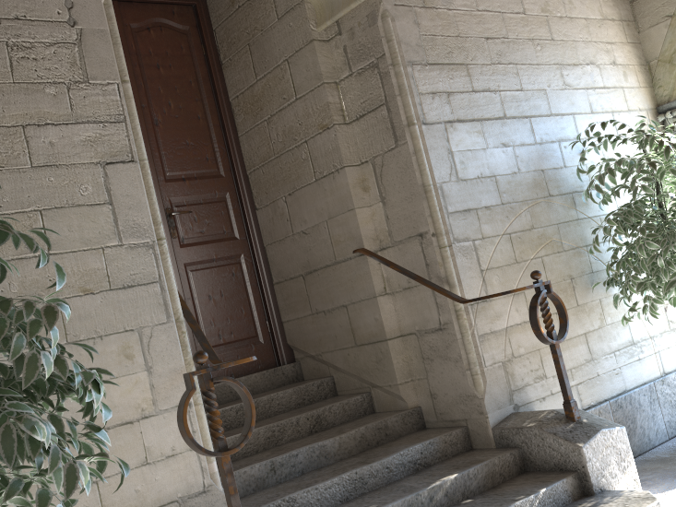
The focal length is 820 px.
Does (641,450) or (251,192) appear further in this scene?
(251,192)

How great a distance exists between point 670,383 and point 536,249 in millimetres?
1118

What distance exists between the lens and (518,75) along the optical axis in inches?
160

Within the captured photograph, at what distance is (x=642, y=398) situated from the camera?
13.4 feet

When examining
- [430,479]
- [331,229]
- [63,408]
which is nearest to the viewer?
[63,408]

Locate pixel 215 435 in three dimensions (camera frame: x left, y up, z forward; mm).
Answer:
(348, -516, 2296)

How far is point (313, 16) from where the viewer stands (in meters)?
3.84

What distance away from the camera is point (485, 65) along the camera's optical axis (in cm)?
392

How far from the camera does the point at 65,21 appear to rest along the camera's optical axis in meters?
2.62

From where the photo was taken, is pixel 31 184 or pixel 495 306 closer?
pixel 31 184

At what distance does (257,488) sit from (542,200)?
6.33 feet

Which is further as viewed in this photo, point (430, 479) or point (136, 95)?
point (136, 95)

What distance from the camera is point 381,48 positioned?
360 cm

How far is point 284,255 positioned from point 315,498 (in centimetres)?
153

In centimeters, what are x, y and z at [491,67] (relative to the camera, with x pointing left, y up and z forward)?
(-73, 89, 394)

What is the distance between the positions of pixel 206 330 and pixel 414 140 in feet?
4.63

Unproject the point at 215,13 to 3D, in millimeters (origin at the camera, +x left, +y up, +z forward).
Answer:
(662, 1295, 4390)

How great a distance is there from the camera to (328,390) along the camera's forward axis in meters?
4.04

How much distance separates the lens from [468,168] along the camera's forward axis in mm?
3687

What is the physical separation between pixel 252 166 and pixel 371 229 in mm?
886

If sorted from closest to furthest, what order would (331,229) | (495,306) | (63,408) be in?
1. (63,408)
2. (495,306)
3. (331,229)

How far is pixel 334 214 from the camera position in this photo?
3861 millimetres

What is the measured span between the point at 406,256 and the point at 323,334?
0.67m
